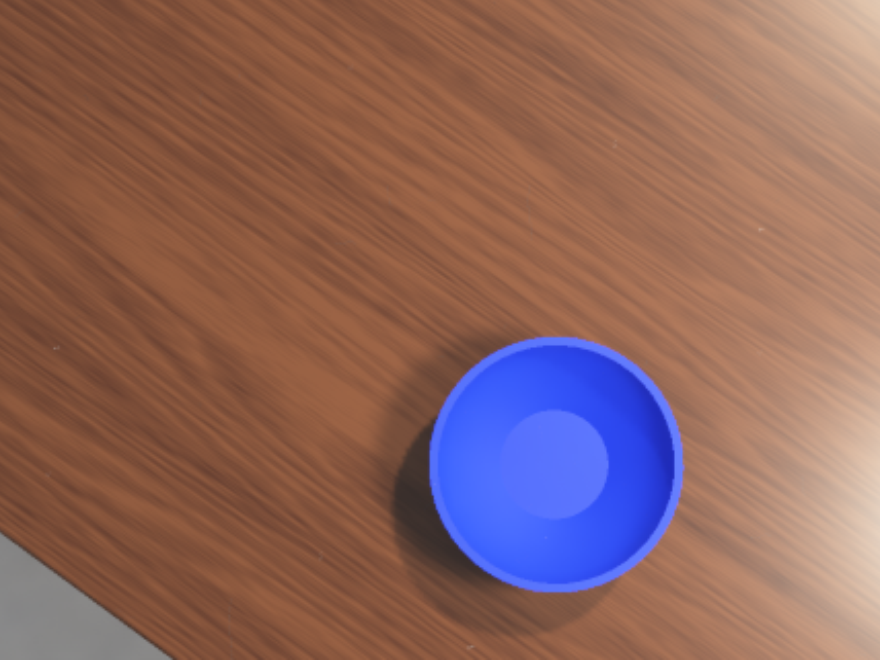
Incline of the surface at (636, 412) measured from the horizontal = 48°
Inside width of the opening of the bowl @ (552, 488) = 0.113 m
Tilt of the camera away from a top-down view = 6°
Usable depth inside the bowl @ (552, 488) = 0.033 m
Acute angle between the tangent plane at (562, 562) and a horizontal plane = 49°
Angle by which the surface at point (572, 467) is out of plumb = 90°
